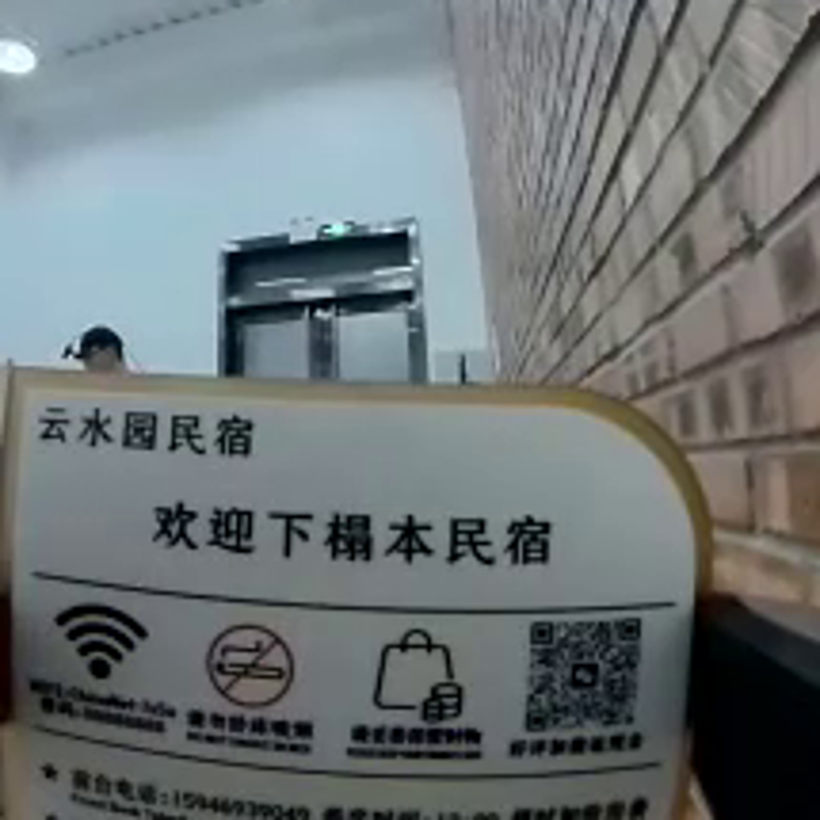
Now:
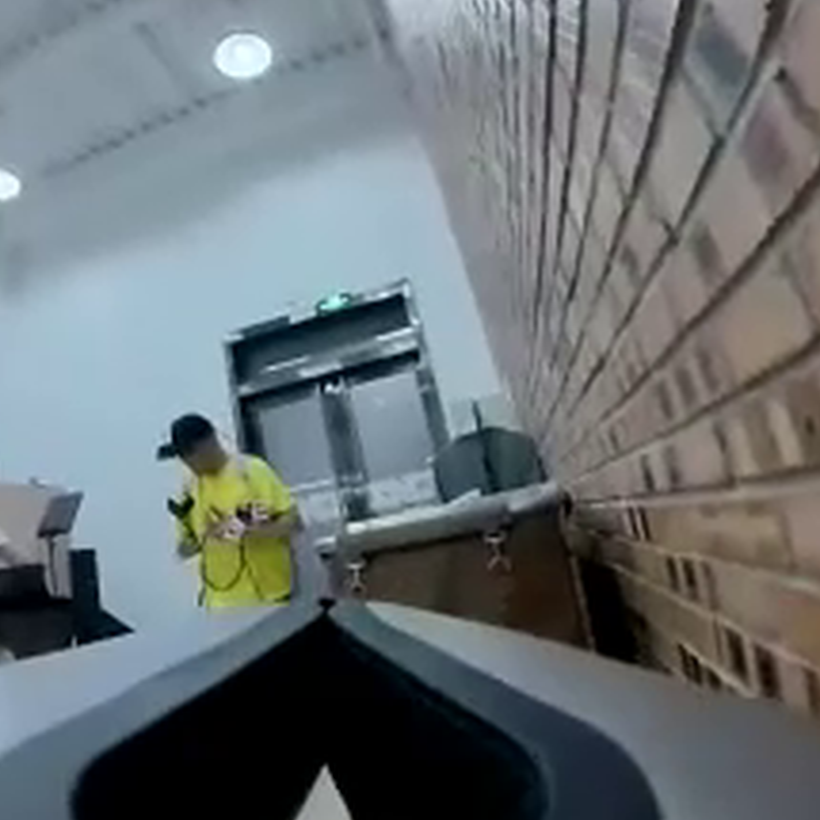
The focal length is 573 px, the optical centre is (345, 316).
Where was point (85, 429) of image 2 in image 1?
[62, 318]
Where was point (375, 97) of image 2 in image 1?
[416, 25]
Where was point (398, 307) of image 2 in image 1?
[401, 244]
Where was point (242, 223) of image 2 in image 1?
[257, 132]
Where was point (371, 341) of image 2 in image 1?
[368, 274]
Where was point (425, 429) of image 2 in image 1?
[406, 372]
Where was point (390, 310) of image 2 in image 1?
[392, 246]
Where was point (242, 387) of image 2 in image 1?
[231, 298]
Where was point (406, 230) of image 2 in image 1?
[423, 166]
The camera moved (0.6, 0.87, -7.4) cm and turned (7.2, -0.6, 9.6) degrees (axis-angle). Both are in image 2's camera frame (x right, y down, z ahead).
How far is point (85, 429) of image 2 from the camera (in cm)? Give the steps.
Same point in image 1: (62, 318)
Lens distortion: too large to triangulate
Depth ≈ 541.1 cm
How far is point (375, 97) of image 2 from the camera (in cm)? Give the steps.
Same point in image 1: (416, 25)
Lens distortion: too large to triangulate
Depth ≈ 573.0 cm
